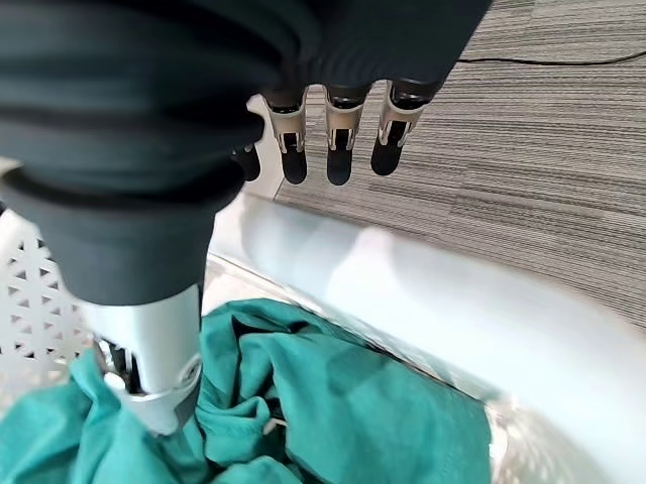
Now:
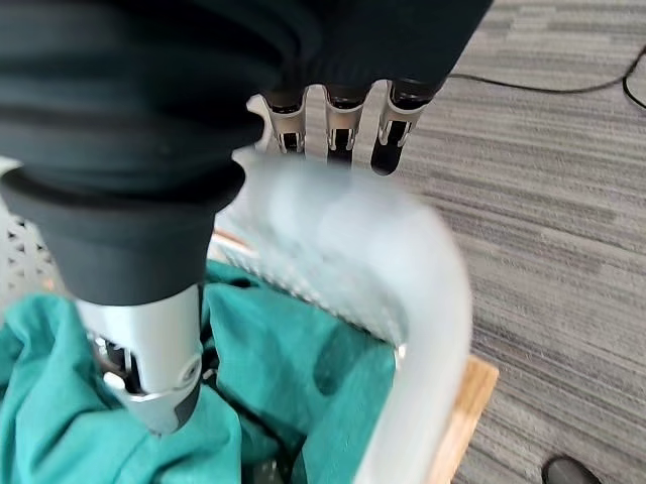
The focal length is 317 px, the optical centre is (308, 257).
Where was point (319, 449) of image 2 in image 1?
out of view
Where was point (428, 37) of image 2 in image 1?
on the gripper
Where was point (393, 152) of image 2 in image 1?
on the gripper
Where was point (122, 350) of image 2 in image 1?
on the gripper
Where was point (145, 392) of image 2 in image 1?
on the gripper
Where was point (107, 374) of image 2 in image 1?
on the gripper
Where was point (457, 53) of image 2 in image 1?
on the gripper
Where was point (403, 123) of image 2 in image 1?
on the gripper
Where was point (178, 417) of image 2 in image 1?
on the gripper
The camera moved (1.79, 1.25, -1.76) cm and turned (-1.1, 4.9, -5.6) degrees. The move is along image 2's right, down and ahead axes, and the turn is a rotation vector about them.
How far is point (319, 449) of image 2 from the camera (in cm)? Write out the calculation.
In image 1: out of view, so can't triangulate
Estimated depth ≈ 13.9 cm
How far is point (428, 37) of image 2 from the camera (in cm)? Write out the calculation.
In image 1: it moves with the camera, so can't triangulate
Estimated depth ≈ 7.0 cm
